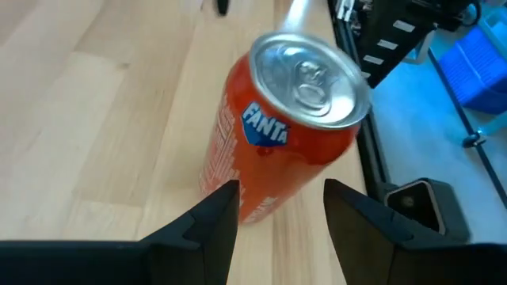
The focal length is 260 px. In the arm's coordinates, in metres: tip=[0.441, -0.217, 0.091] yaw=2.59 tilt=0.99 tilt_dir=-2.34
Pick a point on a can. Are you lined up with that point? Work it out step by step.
Can: at (295, 107)
Where the gripper would land if lowered vertically: (230, 241)
Gap right in the image ≈ -0.006 m (as if seen from straight overhead; perspective puts the point's pixel right of the landing spot)
Gap up in the image ≈ 0.019 m
Image right, in the arm's axes = (cos(yaw), sin(yaw)) = (cos(2.59), sin(2.59)) = (-0.852, 0.524)
Image up, in the arm's axes = (-sin(yaw), cos(yaw)) = (-0.524, -0.852)
Move = gap right × image right + gap up × image up = -0.006 × (-0.852, 0.524) + 0.019 × (-0.524, -0.852) = (-0.005, -0.019) m
Goal = tip + move = (0.441, -0.217) + (-0.005, -0.019) = (0.436, -0.236) m
Distance to move = √((-0.005)² + (-0.019)²) = 0.01965 m
Lined up (within 0.02 m)? 0.01965 < 0.02, so yes
